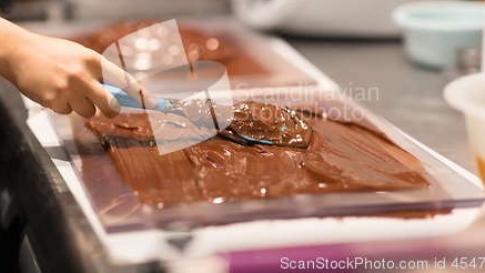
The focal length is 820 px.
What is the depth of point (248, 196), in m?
0.701
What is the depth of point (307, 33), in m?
1.377
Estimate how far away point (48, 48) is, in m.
0.780
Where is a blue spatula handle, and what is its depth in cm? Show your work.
Pixel: (134, 103)
Endpoints: (102, 84), (168, 109)
Apparent size = sqrt((168 - 102)^2 + (109 - 84)^2) = 71 px
Actual size ≈ 6.9 cm
Depth = focal length * actual size / apparent size = 820 * 6.9 / 71 = 79.7 cm
